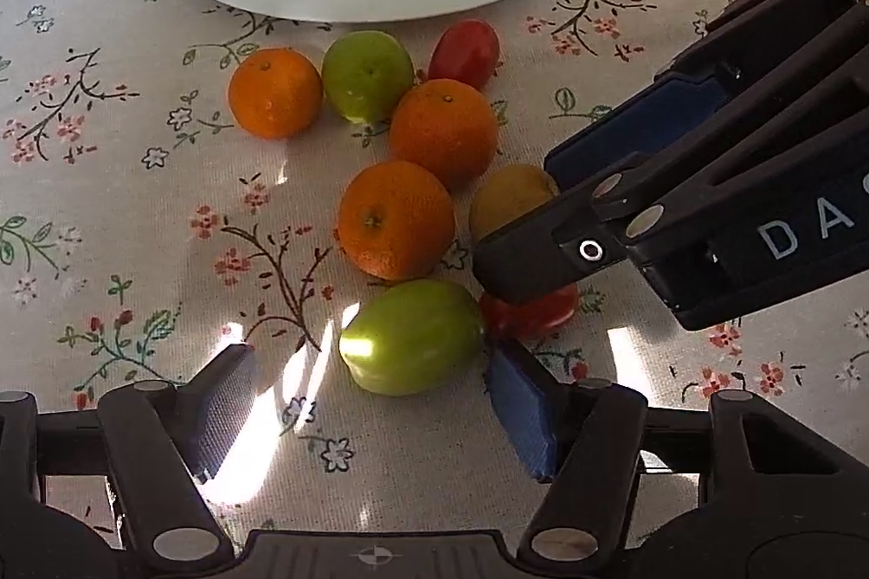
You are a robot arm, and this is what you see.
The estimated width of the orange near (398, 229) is 0.032 m.
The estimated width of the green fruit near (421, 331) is 0.035 m.
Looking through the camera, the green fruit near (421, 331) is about 0.151 m away.
